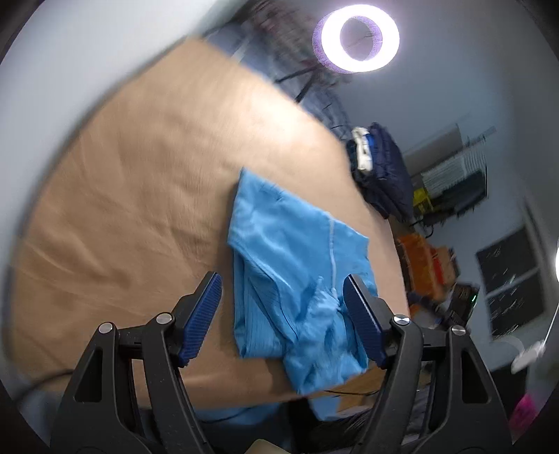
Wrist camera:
I'd like the distance from the camera to pixel (140, 241). Answer: 0.183 m.
Between the bed located at (139, 209) and the folded blue garment located at (297, 265), which is further from where the shot was taken? Answer: The folded blue garment.
Which one's further back, pixel (329, 228) or pixel (230, 156)? Answer: Pixel (329, 228).
Is distance camera to pixel (192, 255) smaller than 0.4 m? Answer: Yep.
I'm wondering how far the bed located at (139, 209) is from the folded blue garment located at (297, 265). Answer: 0.217 m.
Between pixel (230, 156) and pixel (380, 345), how far is it? Answer: 0.317 m.
Please give distance of pixel (140, 241) from pixel (349, 247). Answer: 0.380 m.
